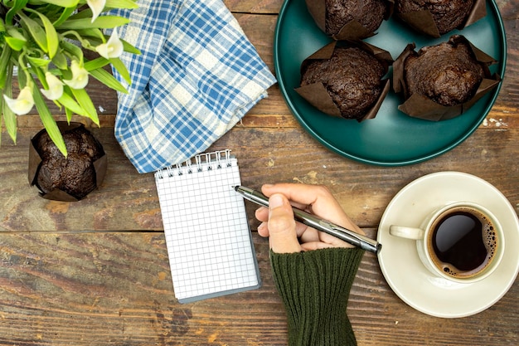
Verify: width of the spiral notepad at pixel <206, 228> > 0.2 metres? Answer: No
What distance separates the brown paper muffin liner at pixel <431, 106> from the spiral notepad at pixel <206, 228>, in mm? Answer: 222
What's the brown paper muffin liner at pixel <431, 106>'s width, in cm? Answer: 8.5
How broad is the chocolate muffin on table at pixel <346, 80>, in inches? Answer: 2.8
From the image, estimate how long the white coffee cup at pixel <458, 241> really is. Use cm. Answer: 9.9
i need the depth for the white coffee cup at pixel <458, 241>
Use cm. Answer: 64.0
